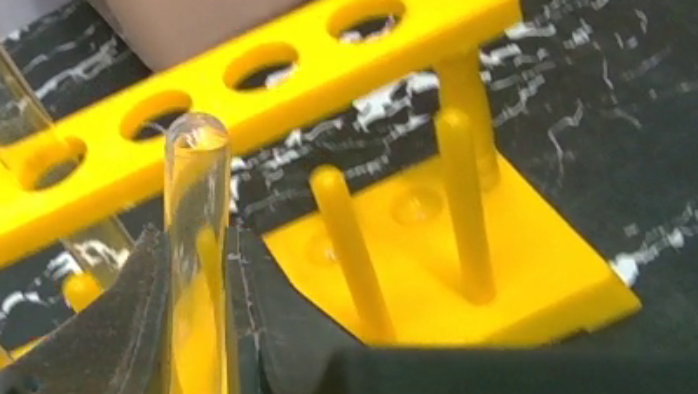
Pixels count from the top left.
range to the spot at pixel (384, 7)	215 millimetres
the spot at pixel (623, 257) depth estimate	250 millimetres
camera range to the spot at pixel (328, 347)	87 millimetres
